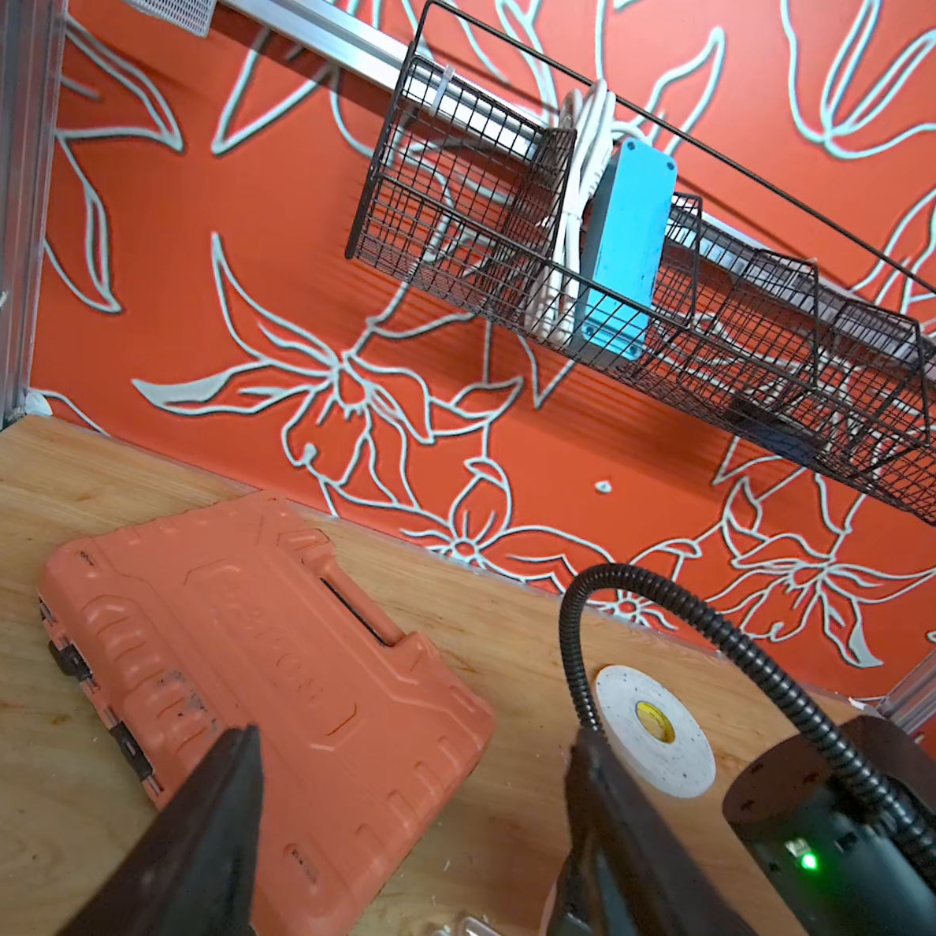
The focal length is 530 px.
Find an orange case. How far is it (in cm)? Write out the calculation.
Pixel: (209, 608)
Opposite edges: (144, 525), (402, 859)
Span in the image = √((402 − 144)² + (859 − 525)²) = 422 px
Real span ≈ 25.9 cm
Depth = focal length × real span / span in the image = 530 × 25.9 / 422 = 32.5 cm
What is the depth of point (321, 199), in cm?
47.5
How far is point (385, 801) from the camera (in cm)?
28.9
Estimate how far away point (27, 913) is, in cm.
24.0
